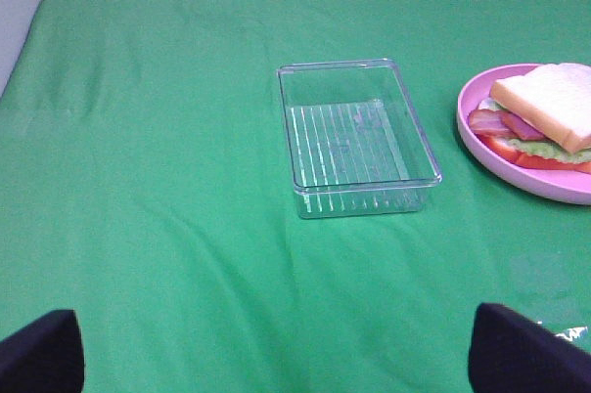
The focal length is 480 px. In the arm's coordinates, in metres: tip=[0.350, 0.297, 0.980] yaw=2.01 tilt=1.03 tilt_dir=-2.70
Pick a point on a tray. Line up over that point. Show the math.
Tray: at (362, 199)
Spot straight below the gripper: below the picture
Error right in the picture ~ 0.087 m
Error up in the picture ~ 0.243 m
Picture right, in the arm's axes = (cos(yaw), sin(yaw)) = (cos(2.01), sin(2.01)) = (-0.425, 0.905)
Picture up, in the arm's axes = (-sin(yaw), cos(yaw)) = (-0.905, -0.425)
Move = error right * picture right + error up * picture up = 0.087 * (-0.425, 0.905) + 0.243 * (-0.905, -0.425) = (-0.257, -0.025) m
New position = tip + move = (0.350, 0.297) + (-0.257, -0.025) = (0.093, 0.272) m
Distance to move = sqrt((-0.257)**2 + (-0.025)**2) = 0.258 m
Lined up already (within 0.02 m)? 0.258 >= 0.02, so no
